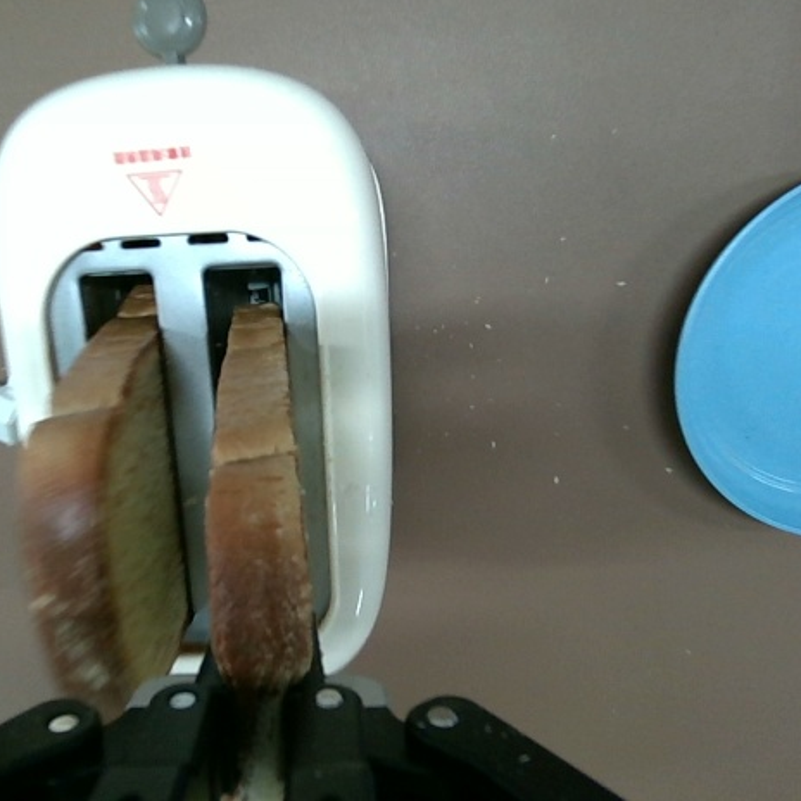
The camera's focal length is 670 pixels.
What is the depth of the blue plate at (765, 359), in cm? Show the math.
Real size ~ 16.7 cm
Edge pixels: (765, 209), (765, 522)
Size in pixels = 522 - 209 = 313 px
Depth = focal length * real size / size in pixels = 670 * 16.7 / 313 = 35.7 cm
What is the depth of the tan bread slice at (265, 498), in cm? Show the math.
Real size ~ 1.7 cm
Edge pixels: (208, 502), (299, 497)
Size in pixels = sqrt((299 - 208)**2 + (502 - 497)**2) = 91 px
Depth = focal length * real size / size in pixels = 670 * 1.7 / 91 = 12.5 cm
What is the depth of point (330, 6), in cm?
33.2
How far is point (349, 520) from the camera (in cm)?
22.7
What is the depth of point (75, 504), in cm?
15.7
